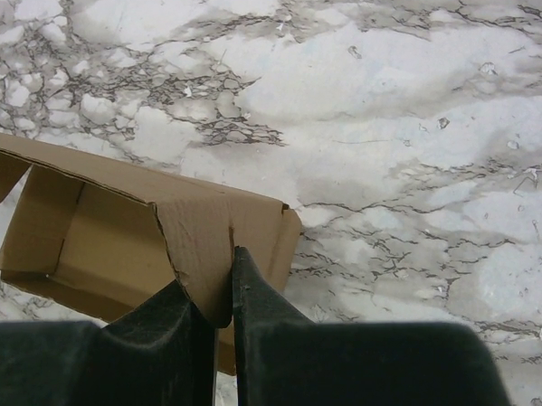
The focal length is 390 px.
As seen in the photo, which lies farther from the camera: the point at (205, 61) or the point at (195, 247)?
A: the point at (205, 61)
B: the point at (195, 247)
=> A
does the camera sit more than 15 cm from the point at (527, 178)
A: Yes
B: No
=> A
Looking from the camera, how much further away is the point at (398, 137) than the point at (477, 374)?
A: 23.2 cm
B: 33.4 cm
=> A
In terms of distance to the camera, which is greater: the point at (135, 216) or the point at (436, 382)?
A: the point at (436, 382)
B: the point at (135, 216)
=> B
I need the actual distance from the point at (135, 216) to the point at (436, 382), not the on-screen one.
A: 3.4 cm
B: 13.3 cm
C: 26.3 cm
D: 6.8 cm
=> C
